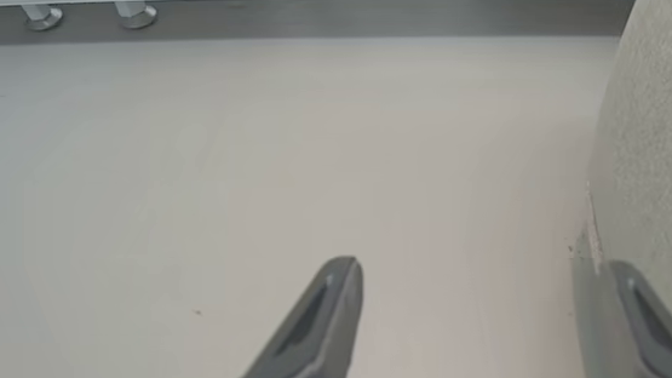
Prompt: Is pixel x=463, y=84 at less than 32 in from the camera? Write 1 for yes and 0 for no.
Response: 1

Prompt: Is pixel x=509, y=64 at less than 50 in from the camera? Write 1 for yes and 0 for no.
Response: 1

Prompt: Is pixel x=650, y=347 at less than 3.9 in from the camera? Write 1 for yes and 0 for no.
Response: 1

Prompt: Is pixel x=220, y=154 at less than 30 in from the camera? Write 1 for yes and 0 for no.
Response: 1

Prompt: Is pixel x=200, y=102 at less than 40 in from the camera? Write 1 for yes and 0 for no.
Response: 1

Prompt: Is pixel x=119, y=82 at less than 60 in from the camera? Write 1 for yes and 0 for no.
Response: 1

